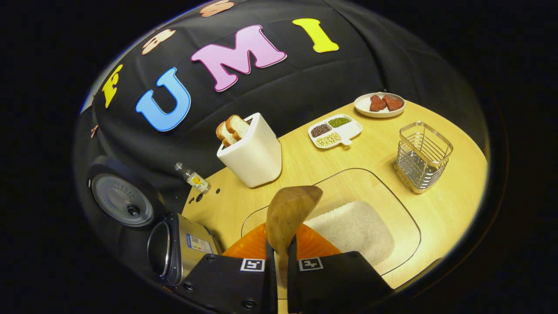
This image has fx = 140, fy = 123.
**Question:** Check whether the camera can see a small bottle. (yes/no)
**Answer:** yes

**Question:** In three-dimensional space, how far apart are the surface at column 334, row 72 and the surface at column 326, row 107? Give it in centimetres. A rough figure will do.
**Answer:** 23 cm

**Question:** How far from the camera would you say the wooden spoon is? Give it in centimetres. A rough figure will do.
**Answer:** 9 cm

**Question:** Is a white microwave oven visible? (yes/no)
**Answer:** no

